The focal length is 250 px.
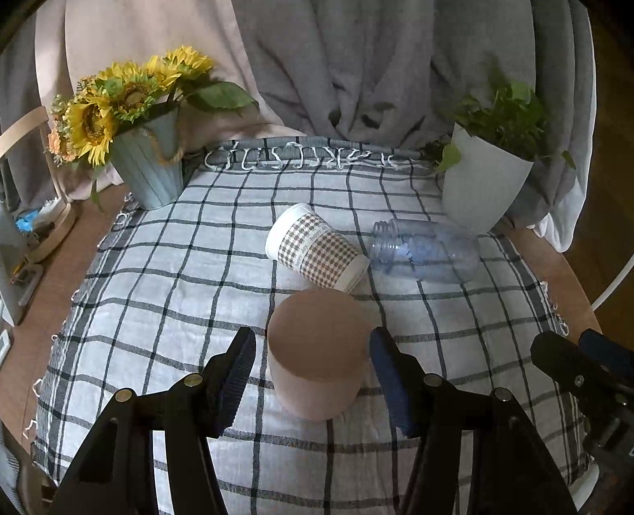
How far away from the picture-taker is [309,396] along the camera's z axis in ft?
0.413

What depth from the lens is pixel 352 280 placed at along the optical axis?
239 millimetres

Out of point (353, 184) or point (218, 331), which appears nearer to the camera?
point (218, 331)

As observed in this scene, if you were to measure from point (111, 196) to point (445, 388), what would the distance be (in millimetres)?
665

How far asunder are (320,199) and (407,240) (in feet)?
0.595

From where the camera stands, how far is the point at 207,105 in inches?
12.86

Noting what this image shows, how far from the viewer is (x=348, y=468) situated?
14.9 centimetres

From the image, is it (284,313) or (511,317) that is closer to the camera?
(284,313)

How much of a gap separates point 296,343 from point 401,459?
15.2 cm

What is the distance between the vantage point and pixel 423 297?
0.270m

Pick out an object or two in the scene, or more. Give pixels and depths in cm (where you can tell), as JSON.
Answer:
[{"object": "clear plastic jar", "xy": [426, 250]}, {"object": "houndstooth paper cup", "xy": [317, 250], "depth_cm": 24.0}, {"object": "checked cloth", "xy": [151, 318], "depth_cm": 23.2}]

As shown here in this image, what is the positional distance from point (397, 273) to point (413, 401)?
23.0cm

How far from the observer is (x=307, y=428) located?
174 mm

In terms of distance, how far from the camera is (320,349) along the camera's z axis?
0.404 ft

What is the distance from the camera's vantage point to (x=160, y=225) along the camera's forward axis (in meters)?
0.343

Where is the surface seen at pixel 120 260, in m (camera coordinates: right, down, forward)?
(-0.290, 0.001, 0.289)

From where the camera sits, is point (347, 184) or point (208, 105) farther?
point (347, 184)

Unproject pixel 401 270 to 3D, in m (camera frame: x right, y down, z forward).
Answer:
(0.098, 0.015, 0.281)
